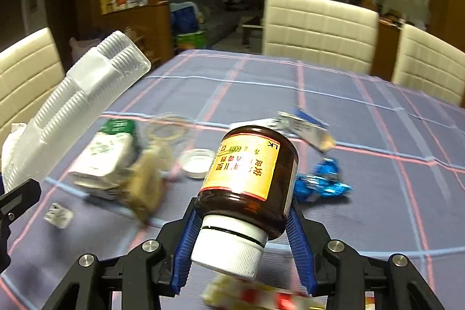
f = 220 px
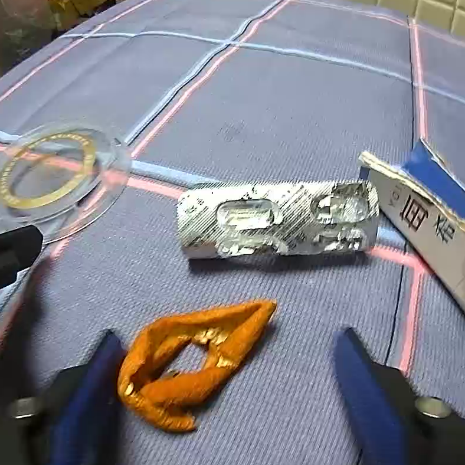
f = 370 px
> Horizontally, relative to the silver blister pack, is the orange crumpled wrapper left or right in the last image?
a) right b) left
b
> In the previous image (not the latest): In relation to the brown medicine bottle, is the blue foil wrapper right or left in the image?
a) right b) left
a
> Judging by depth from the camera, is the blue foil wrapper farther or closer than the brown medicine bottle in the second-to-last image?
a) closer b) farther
b
